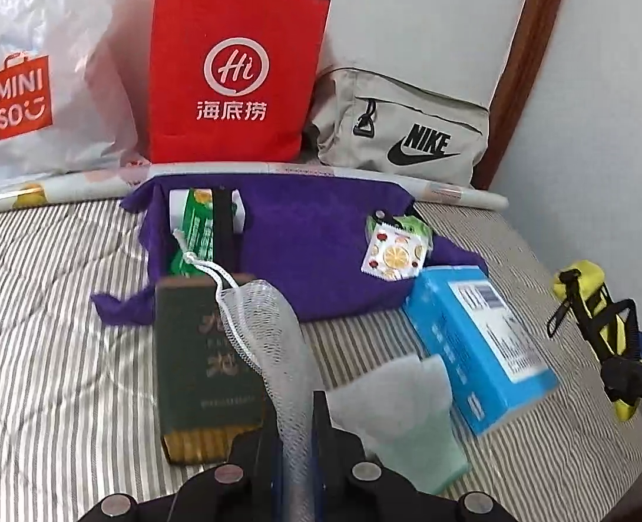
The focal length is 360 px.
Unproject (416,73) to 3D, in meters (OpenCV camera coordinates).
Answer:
(0.193, -0.378, 0.636)

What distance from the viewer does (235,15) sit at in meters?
0.371

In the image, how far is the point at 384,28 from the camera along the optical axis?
21.83 inches

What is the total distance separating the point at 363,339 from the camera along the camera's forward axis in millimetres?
327

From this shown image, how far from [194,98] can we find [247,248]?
9.11 inches

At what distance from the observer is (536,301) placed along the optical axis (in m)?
0.466

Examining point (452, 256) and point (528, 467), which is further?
point (452, 256)

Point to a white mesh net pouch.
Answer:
(275, 361)

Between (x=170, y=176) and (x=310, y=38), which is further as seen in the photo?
(x=310, y=38)

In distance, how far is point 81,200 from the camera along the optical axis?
1.239ft

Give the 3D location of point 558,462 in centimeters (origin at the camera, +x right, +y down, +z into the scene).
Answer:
(24.6, 18.9, 26.5)

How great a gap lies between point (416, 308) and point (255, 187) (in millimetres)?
242

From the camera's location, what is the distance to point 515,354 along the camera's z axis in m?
0.275

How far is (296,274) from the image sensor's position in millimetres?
364

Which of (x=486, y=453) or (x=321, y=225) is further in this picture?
(x=321, y=225)

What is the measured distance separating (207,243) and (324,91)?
0.346 m

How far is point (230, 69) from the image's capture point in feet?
1.378

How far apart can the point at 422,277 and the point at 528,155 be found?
0.593 m
